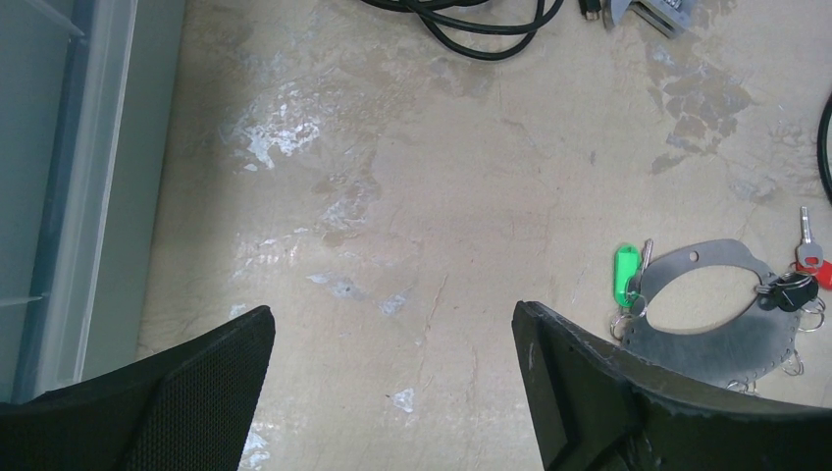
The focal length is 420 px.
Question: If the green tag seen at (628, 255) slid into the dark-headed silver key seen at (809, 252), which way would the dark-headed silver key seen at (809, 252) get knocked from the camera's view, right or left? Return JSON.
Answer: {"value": "right"}

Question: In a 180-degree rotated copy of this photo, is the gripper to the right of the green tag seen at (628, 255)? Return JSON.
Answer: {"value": "yes"}

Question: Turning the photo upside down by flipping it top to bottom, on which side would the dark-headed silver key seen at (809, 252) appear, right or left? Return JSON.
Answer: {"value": "right"}

